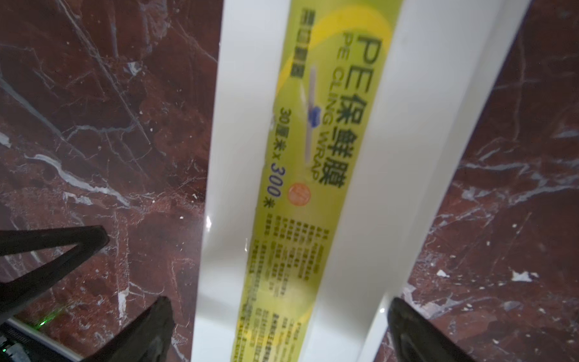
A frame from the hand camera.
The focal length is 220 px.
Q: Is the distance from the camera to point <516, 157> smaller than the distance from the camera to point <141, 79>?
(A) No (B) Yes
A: (B) Yes
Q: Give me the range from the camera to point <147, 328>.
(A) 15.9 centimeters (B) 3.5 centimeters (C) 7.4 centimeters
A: (C) 7.4 centimeters
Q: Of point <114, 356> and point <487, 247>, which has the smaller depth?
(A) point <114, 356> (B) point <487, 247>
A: (A) point <114, 356>
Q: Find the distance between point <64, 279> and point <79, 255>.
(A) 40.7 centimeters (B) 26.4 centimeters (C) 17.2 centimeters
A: (C) 17.2 centimeters
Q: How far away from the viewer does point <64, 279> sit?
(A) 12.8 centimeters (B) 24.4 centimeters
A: (B) 24.4 centimeters
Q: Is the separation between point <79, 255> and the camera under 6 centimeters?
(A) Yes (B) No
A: (B) No
